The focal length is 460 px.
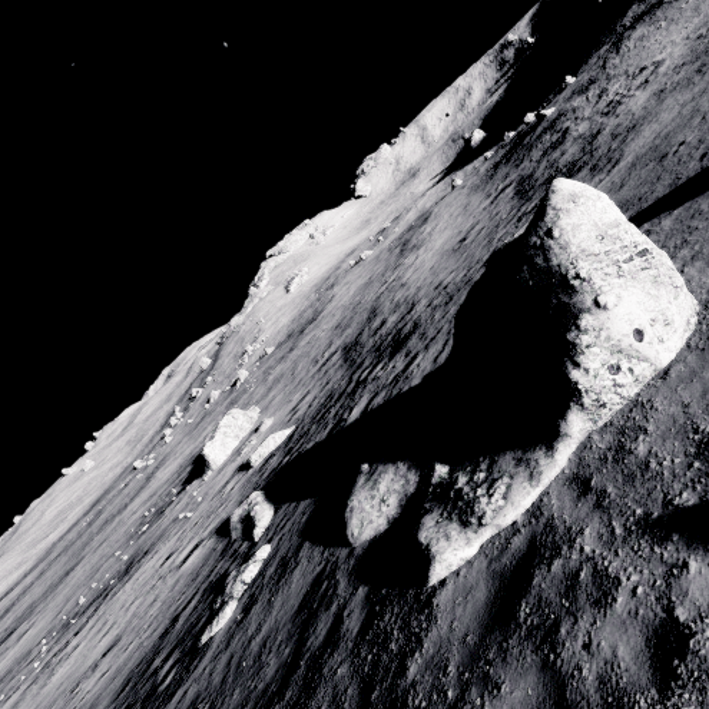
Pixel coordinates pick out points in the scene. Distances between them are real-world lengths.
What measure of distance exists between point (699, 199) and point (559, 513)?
8078 millimetres

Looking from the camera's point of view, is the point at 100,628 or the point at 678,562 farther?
the point at 100,628

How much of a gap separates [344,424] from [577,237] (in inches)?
504

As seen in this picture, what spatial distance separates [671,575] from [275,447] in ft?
74.4

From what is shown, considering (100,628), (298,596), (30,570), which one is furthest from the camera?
(30,570)

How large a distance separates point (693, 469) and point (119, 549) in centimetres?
4002

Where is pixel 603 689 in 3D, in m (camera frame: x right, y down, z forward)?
(2.20, 2.96, 4.01)

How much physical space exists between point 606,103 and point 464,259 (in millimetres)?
17619

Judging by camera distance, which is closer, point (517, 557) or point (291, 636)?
point (517, 557)

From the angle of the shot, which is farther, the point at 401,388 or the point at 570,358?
the point at 401,388

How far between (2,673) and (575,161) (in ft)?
156

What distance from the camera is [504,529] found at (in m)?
6.60

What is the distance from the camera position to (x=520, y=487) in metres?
6.83

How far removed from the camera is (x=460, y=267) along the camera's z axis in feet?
87.1

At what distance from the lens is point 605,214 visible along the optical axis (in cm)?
734

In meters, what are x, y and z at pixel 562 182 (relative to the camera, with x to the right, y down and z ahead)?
(3.55, -2.94, 7.79)

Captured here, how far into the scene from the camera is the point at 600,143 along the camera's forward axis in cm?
2407

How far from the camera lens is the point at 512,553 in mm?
6127

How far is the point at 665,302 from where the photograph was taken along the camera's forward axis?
6.61 meters

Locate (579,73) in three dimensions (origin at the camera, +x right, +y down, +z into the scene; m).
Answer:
(26.55, -33.14, 53.77)

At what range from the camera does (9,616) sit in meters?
48.9

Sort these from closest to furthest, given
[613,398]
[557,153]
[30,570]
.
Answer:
1. [613,398]
2. [557,153]
3. [30,570]

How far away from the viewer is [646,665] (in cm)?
389
